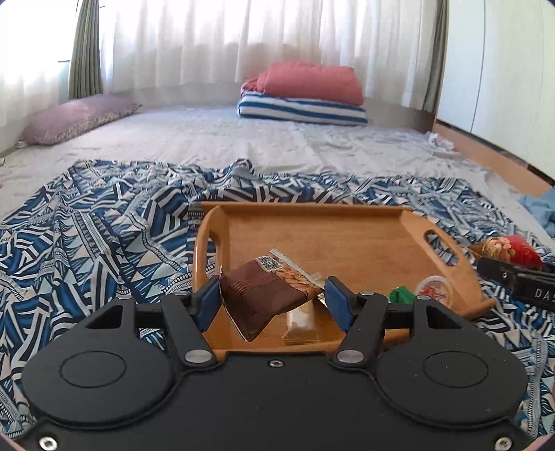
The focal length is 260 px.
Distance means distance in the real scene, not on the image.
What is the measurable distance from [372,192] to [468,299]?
32.5 centimetres

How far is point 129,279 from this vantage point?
25.7 cm

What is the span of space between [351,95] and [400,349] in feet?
4.319

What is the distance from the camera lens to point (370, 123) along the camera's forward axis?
1.302 m

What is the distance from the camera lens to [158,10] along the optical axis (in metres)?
1.038

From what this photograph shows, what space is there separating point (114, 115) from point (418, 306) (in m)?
1.458

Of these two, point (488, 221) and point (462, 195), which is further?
point (462, 195)

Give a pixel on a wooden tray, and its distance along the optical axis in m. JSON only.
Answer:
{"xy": [347, 239], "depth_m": 0.364}

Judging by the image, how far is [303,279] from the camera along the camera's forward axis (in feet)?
0.502

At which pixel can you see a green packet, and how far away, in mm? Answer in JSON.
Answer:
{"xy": [401, 295], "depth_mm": 242}

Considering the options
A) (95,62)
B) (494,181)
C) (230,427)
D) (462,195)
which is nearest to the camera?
(230,427)

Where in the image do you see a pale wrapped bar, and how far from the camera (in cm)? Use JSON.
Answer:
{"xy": [302, 323], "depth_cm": 22.1}

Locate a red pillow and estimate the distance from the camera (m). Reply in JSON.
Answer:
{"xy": [312, 82], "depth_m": 1.124}

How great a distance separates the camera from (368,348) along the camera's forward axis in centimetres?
6.2

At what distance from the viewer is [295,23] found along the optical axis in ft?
3.945

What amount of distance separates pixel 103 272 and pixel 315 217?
1.018 ft

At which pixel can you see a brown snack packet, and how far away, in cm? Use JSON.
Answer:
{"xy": [264, 295], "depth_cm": 13.9}

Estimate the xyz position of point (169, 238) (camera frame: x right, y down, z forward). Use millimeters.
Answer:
(-144, 26, 327)

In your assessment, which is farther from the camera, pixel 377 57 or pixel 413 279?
pixel 377 57

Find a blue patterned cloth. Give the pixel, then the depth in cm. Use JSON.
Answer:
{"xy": [104, 226], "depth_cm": 33.3}

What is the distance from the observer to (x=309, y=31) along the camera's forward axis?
123.7cm

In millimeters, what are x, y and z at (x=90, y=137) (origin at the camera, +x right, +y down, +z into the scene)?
(-759, -330, 816)

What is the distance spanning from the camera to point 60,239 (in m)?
0.274
